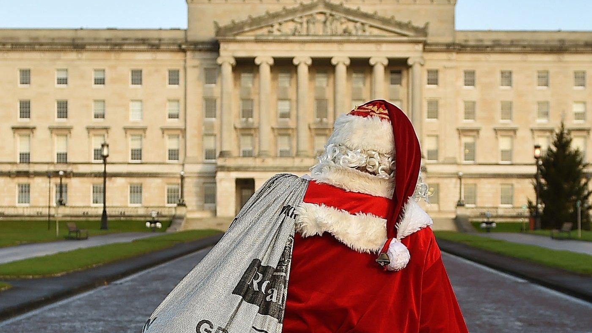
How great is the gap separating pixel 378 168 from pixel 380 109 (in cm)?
30

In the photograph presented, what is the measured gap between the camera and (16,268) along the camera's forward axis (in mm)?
24767

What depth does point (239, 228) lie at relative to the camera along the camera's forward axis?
13.1ft

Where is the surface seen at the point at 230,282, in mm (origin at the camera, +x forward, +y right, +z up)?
(3860, -273, -487)

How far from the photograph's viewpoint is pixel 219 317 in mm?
3784

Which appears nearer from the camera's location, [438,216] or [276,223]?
[276,223]

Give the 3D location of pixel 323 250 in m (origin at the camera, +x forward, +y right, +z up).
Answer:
(4.04, 0.12, -0.37)

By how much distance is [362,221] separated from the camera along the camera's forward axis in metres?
4.04

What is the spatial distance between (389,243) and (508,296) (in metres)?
16.8

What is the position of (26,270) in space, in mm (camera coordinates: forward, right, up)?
(23974, -6961, -2700)

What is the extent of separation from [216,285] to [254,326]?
9.2 inches

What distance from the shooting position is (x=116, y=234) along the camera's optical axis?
56.7 metres

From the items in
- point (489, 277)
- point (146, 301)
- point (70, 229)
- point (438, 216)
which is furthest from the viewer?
point (438, 216)

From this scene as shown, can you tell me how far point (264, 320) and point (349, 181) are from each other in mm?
765

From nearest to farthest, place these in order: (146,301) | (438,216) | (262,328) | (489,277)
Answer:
(262,328)
(146,301)
(489,277)
(438,216)

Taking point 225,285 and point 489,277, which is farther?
point 489,277

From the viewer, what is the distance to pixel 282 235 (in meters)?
3.97

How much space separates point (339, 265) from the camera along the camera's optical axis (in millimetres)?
4036

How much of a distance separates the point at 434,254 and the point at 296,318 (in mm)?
670

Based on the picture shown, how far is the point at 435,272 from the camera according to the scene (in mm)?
3991

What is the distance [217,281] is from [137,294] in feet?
55.4

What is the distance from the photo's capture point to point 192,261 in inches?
1275

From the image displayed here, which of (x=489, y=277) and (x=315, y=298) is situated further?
(x=489, y=277)
